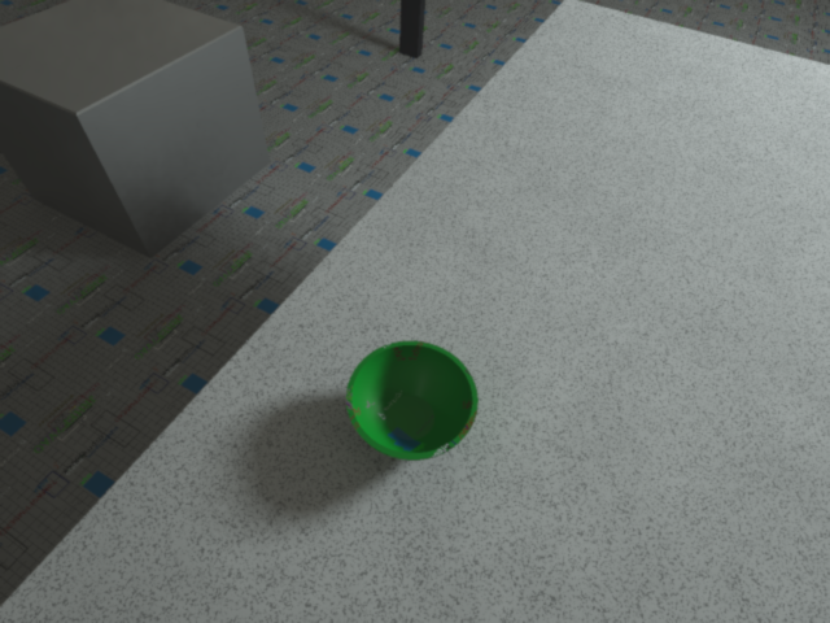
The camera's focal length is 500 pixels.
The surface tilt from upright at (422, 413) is 90°.
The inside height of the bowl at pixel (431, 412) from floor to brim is 3.7 centimeters.
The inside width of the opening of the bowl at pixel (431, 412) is 9.1 centimeters.
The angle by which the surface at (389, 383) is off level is 47°.
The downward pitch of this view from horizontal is 52°.
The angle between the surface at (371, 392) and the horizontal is 51°.
